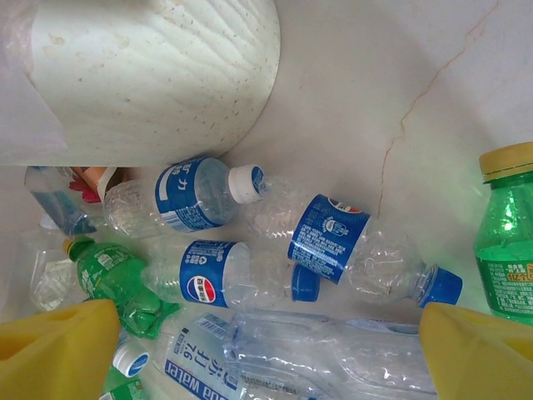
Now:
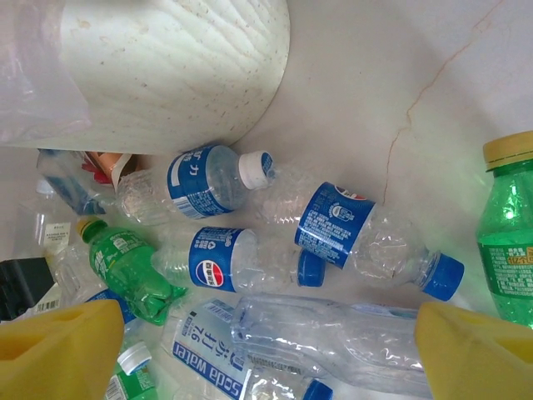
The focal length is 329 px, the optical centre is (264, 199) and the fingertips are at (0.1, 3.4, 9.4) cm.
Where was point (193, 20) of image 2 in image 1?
[177, 32]
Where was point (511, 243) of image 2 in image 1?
[511, 259]
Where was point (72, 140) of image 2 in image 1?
[53, 158]
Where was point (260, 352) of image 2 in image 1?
[253, 372]
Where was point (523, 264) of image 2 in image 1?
[524, 281]
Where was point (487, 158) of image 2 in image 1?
[484, 170]
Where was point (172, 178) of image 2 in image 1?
[160, 192]
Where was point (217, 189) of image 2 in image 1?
[207, 203]
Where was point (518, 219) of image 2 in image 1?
[516, 231]
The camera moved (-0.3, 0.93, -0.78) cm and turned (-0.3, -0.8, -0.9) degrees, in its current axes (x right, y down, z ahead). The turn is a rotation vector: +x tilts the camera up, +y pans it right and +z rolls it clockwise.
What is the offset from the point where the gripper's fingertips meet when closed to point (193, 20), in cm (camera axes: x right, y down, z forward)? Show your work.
In image 1: (177, 32)
Lens distortion: small
Without the rotation = (177, 32) rotated by (0.3, 0.8, 0.9) degrees = (184, 29)
Disparity in x = 184 - 193 = -9 px, too small to triangulate
Estimated depth: about 18.6 cm
Right of the camera: about -4.1 cm
Down from the camera: about -10.3 cm
From the fingertips = (right, down, depth) - fingertips = (-4.1, -10.3, 18.6) - (0.1, 3.4, 9.4) = (-4.2, -13.7, 9.2) cm
Between the fingers? no
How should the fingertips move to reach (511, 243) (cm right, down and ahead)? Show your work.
In image 1: (511, 259)
Lens distortion: small
Without the rotation = (511, 259) rotated by (0.3, 0.8, 0.9) degrees = (517, 262)
Disparity in y = 262 - 243 = 19 px
Pixels from centre = 262 - 199 = 63 px
Depth = (focal length * move down - pixels from centre * move ahead) / disparity = (329 * 0.93 - 63 * (-0.78)) / 19 = (305.97 - (-49.14)) / 19 = 355.11 / 19 = 18.7 cm
Right of the camera: about 14.2 cm
Down from the camera: about 2.5 cm
From the fingertips = (right, down, depth) - fingertips = (14.2, 2.5, 18.7) - (0.1, 3.4, 9.4) = (14.1, -0.9, 9.3) cm
Between the fingers? no
